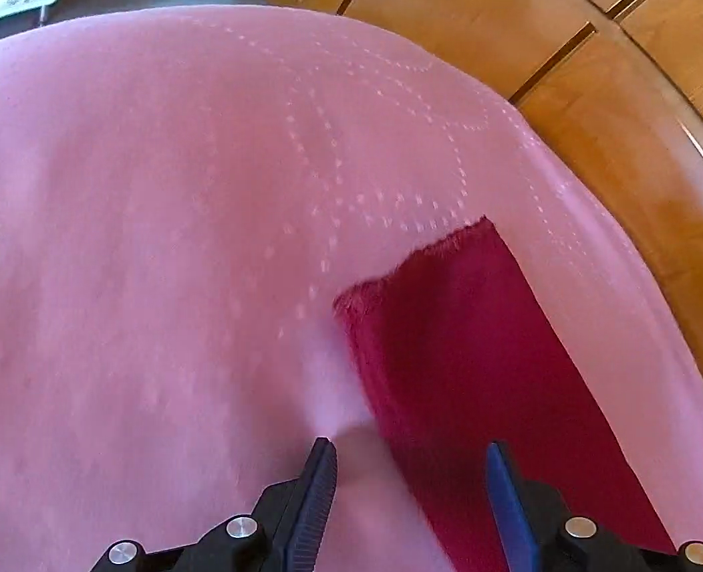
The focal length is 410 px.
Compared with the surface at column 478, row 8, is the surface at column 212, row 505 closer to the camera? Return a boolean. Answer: true
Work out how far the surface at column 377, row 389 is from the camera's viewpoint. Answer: 4.8 inches
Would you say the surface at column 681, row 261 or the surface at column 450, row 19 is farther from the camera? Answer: the surface at column 450, row 19
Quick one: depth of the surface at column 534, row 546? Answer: 2.4 inches
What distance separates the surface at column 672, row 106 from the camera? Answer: 10.3 inches
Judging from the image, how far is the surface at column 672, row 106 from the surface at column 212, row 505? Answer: 16.7 inches
